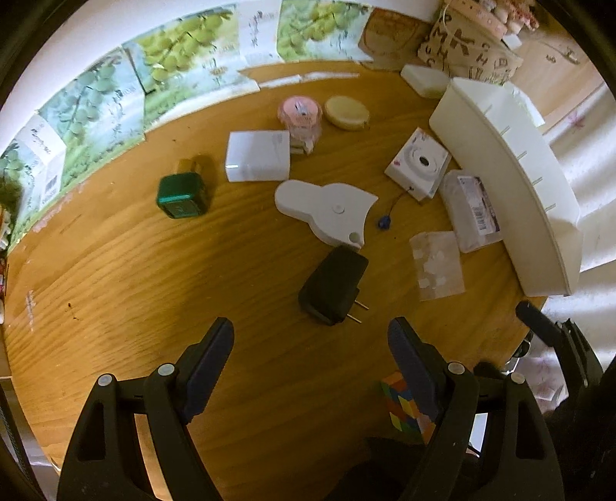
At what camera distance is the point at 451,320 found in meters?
0.20

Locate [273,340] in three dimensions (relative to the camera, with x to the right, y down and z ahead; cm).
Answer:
(-2.7, 6.5, 17.8)

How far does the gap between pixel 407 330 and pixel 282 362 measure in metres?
0.11

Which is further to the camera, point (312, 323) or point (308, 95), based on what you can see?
point (308, 95)

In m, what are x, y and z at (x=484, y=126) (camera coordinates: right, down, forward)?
(0.200, -0.149, 0.181)

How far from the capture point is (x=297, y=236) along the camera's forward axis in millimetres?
201

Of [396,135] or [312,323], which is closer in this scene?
[312,323]

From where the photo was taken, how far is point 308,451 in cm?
15.8

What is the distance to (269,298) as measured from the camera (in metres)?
0.19

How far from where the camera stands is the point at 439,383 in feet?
0.21

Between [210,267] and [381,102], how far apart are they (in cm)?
29.6

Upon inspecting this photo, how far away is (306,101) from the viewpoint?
0.719ft

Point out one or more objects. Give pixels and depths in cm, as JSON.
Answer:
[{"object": "white box", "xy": [258, 155], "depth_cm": 18.4}, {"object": "white tape dispenser", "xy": [327, 208], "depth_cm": 18.9}, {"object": "black plug adapter", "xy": [332, 285], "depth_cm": 17.1}, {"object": "green cube", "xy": [180, 194], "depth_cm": 15.7}, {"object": "pink roll", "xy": [300, 115], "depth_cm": 21.4}, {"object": "round wooden table", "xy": [153, 301], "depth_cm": 17.0}]

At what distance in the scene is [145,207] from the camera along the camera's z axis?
7.34 inches

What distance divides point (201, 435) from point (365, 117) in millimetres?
360

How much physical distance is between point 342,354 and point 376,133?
241mm

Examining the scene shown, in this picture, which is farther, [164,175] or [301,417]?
[164,175]

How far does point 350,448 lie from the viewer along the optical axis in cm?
16.3
